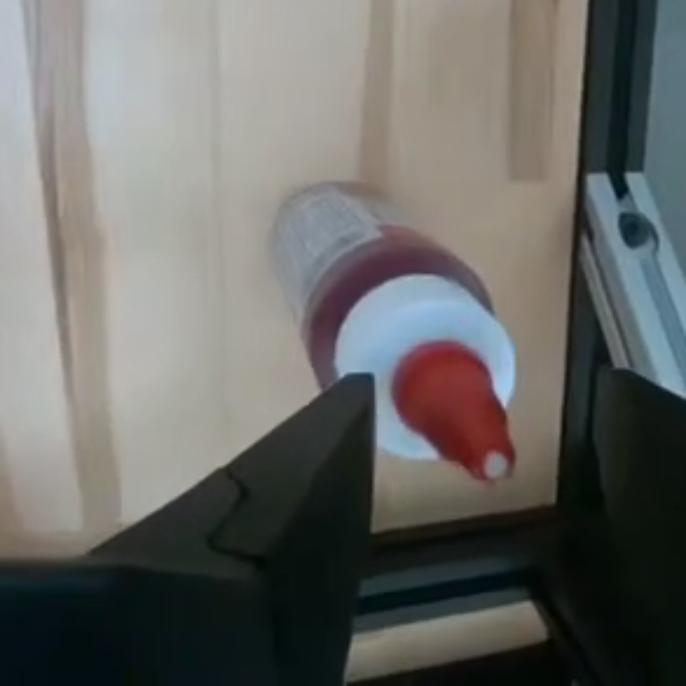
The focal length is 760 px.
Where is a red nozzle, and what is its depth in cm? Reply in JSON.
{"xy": [460, 406], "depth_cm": 11.2}
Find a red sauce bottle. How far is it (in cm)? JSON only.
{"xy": [375, 300], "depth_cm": 13.0}
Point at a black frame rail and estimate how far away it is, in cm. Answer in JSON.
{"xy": [616, 78], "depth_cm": 22.6}
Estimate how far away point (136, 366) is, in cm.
20.9
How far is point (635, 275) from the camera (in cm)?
22.6
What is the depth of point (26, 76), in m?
0.183
